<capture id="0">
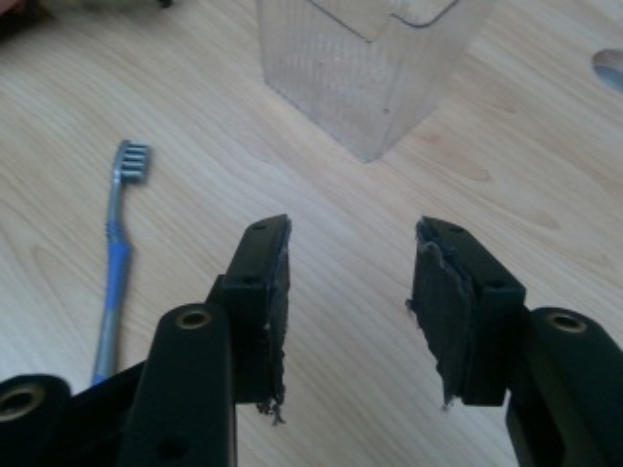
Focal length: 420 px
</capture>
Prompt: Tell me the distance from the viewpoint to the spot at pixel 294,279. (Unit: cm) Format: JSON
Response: {"estimate_cm": 23.3}

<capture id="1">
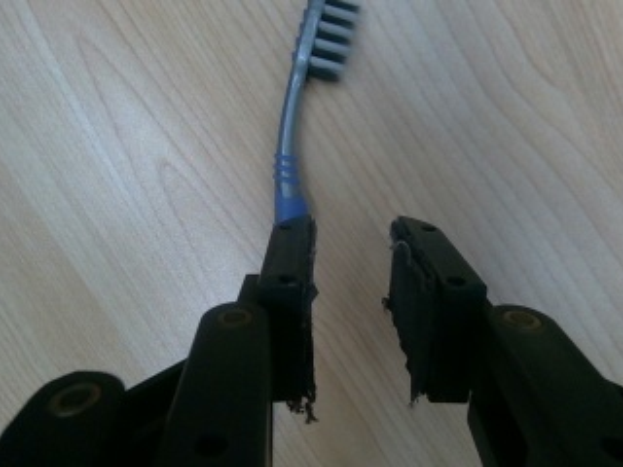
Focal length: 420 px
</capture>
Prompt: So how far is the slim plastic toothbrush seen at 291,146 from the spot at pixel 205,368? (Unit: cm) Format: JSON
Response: {"estimate_cm": 9.4}

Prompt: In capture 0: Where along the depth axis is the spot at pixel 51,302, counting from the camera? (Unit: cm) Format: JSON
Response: {"estimate_cm": 21.7}

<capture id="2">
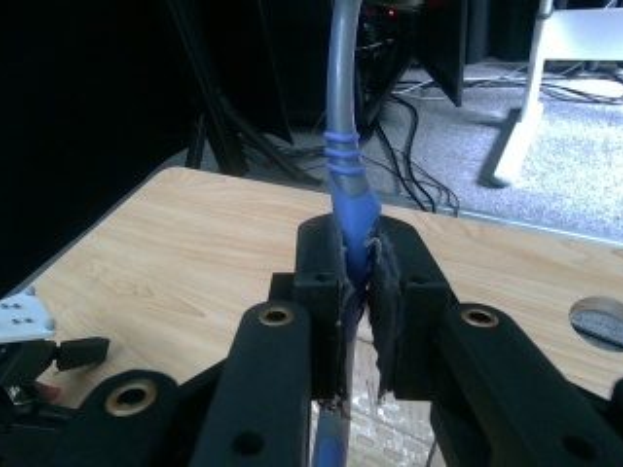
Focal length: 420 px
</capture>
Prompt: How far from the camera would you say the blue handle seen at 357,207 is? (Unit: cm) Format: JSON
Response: {"estimate_cm": 9.6}

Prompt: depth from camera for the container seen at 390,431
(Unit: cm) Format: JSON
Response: {"estimate_cm": 28.9}

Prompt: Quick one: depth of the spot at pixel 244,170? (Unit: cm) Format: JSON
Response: {"estimate_cm": 165.6}

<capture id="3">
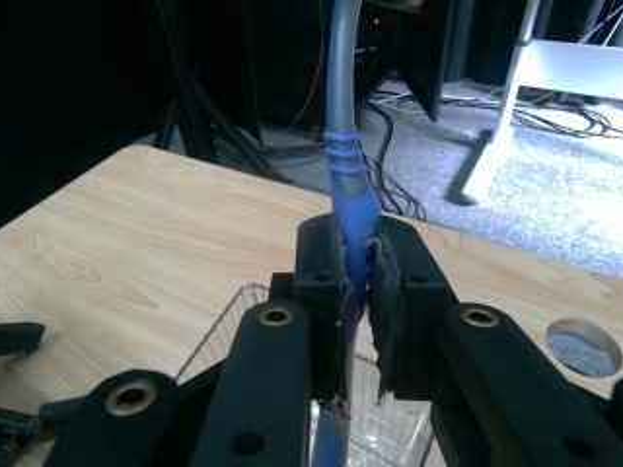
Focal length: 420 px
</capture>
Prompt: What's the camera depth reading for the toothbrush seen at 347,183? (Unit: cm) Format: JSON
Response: {"estimate_cm": 9.3}

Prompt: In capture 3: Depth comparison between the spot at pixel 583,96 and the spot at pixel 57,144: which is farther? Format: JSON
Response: {"estimate": "spot at pixel 583,96"}

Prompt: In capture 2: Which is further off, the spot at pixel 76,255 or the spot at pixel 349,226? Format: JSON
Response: {"estimate": "spot at pixel 76,255"}

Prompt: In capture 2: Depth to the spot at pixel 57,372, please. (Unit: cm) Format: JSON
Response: {"estimate_cm": 34.9}

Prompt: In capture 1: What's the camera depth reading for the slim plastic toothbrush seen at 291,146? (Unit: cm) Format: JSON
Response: {"estimate_cm": 14.1}

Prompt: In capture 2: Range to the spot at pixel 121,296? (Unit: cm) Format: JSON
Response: {"estimate_cm": 43.9}

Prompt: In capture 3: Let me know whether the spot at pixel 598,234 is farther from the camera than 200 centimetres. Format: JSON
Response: {"estimate": false}

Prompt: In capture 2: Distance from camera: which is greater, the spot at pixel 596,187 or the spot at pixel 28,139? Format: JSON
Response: {"estimate": "spot at pixel 596,187"}

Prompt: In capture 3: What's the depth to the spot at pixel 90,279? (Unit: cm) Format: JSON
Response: {"estimate_cm": 39.0}

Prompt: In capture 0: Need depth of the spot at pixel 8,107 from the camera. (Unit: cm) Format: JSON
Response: {"estimate_cm": 26.8}

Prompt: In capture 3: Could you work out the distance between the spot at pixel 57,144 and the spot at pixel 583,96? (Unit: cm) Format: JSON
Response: {"estimate_cm": 202.8}

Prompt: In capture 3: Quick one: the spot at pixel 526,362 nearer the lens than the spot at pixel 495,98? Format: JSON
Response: {"estimate": true}

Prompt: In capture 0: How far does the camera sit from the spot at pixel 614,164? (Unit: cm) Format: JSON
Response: {"estimate_cm": 28.7}

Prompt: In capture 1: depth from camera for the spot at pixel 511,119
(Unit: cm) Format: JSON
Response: {"estimate_cm": 14.8}

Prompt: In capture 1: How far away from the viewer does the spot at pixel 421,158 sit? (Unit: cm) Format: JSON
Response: {"estimate_cm": 14.8}

